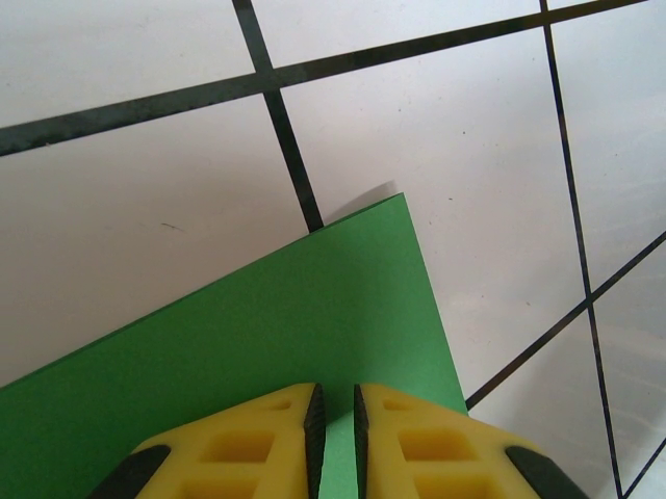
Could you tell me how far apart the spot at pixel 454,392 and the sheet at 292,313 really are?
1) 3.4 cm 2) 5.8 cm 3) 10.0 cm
2
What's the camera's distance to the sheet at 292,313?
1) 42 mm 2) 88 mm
2
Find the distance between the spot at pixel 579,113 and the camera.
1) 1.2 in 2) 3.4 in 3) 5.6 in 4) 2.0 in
3
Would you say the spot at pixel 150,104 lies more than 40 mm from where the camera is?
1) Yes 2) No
1
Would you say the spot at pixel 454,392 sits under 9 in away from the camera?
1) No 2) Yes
2
